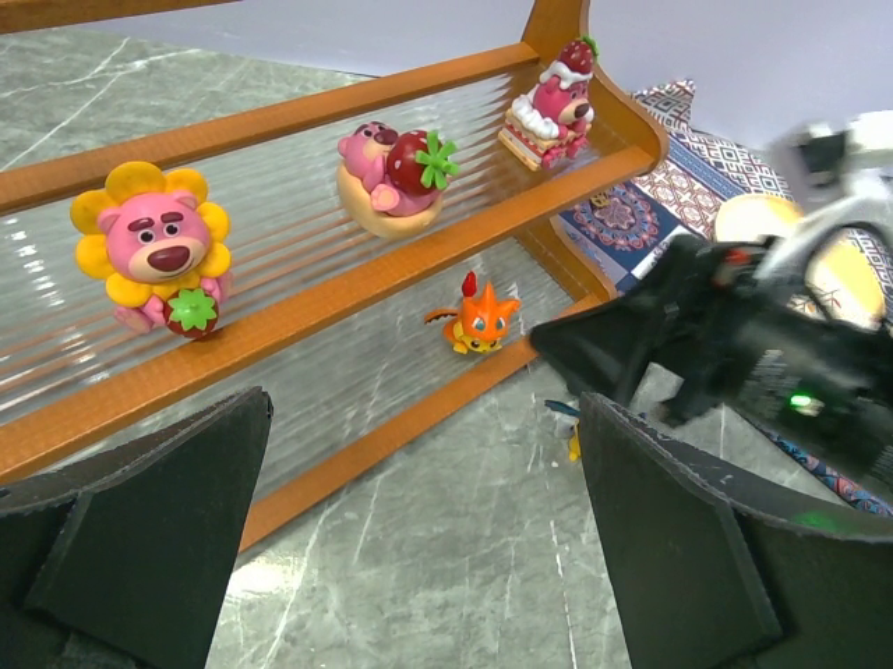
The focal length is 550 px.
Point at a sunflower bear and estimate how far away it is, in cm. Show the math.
Position in the image: (154, 230)
Edges: (110, 173), (185, 292)
Size in the image = √((185 − 110)² + (292 − 173)²) = 141 px
Physical size ≈ 5.1 cm
Depth = focal length × physical size ÷ size in the image = 550 × 5.1 ÷ 141 = 19.9 cm
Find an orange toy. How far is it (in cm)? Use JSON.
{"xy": [479, 324], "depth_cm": 37.7}
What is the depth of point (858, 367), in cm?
22.4
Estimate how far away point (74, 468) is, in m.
0.089
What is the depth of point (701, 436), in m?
0.464
